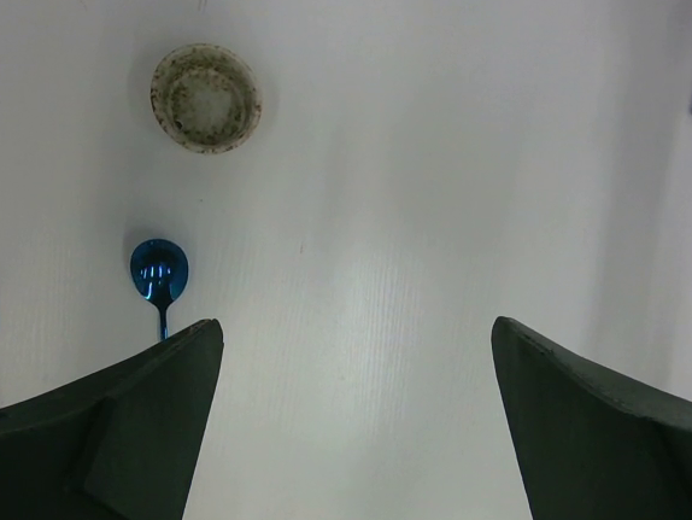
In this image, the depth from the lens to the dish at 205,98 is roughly thirty-five centimetres.
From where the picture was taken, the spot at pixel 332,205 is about thirty-nine centimetres away.
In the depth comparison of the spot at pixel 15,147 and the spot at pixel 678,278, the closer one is the spot at pixel 15,147.
